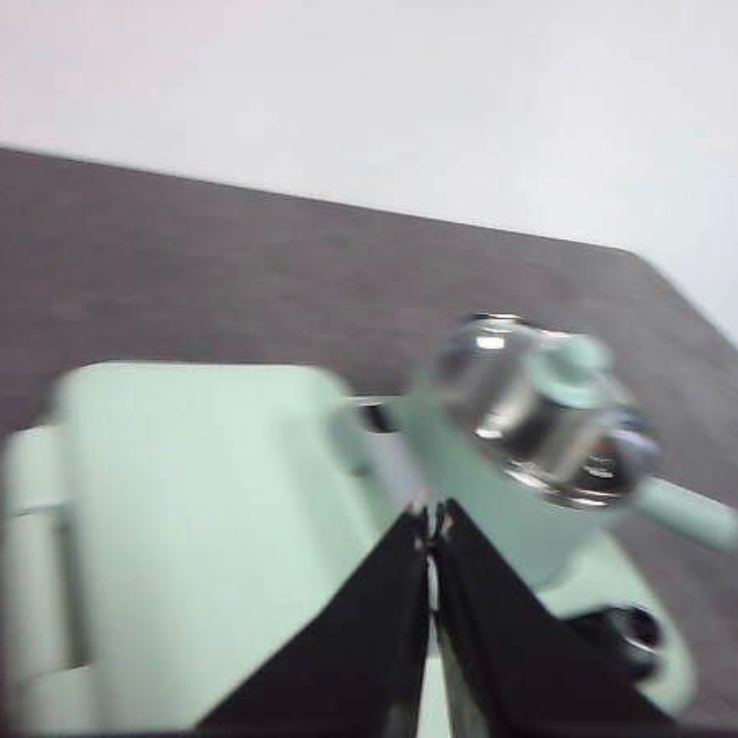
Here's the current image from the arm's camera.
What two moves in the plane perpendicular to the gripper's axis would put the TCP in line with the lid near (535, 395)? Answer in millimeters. Right: 59 millimeters, then down: 108 millimeters.
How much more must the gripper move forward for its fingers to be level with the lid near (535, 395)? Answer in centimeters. 29.3 centimeters.
